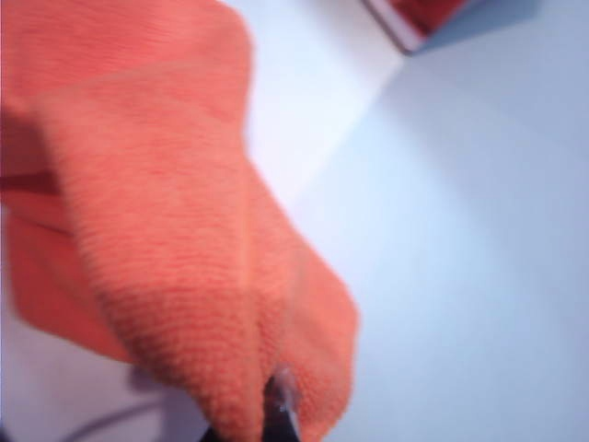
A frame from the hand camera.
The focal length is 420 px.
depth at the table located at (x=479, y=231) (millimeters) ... 286
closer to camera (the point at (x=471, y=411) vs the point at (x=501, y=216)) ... point at (x=471, y=411)
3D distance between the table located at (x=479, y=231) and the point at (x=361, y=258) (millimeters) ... 91
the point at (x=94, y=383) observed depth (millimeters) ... 200
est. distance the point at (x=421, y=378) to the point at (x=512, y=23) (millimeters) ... 287
